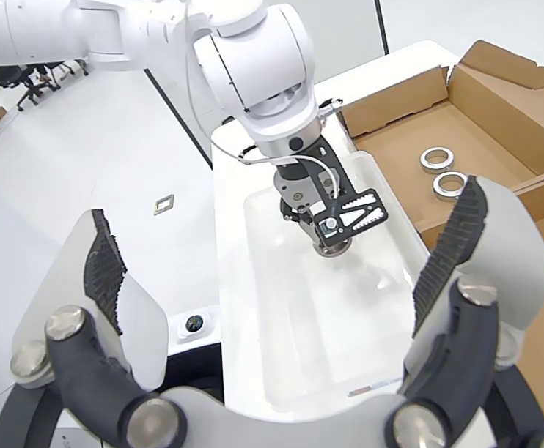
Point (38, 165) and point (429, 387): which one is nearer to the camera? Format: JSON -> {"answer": "point (429, 387)"}
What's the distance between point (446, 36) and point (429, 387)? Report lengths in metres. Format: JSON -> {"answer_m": 2.51}
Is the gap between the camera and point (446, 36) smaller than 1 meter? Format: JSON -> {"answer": false}
